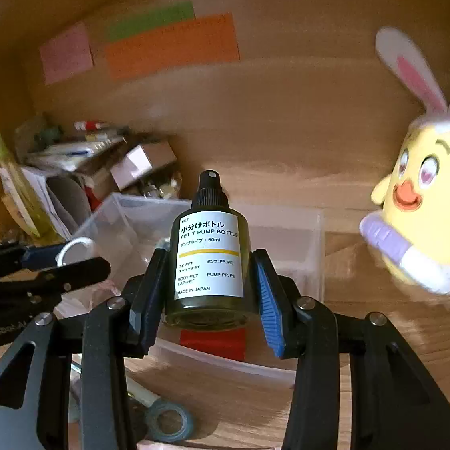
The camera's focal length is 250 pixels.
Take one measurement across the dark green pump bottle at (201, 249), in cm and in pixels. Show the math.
Physical span: about 3.6 cm
Edges: (170, 247), (249, 253)
Span in the image = sqrt((249 - 170)^2 + (253 - 247)^2) = 79 px
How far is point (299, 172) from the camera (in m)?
0.326
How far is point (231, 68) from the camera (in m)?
0.279
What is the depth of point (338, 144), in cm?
28.3
